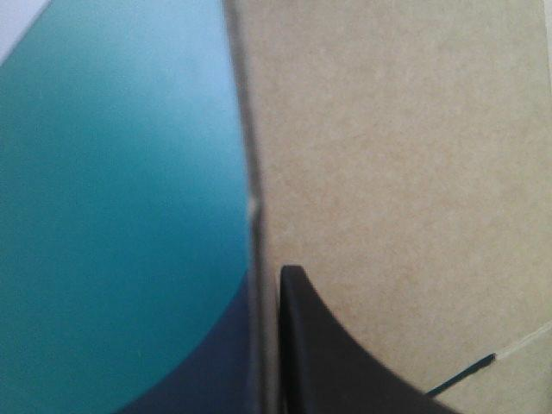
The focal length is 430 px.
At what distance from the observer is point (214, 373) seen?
0.226 ft

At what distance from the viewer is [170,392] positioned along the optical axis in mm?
64

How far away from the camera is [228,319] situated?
0.290 feet

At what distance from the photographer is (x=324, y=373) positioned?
68 mm

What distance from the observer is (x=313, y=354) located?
0.074 metres

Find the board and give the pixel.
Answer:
(388,129)

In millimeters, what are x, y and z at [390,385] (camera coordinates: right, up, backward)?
(18, -30, -65)

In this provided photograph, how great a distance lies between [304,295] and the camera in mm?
98

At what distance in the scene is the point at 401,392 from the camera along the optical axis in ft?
0.205

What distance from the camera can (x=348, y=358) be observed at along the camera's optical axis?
73mm

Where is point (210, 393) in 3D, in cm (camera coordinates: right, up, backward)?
(-0.9, -3.1, -6.3)
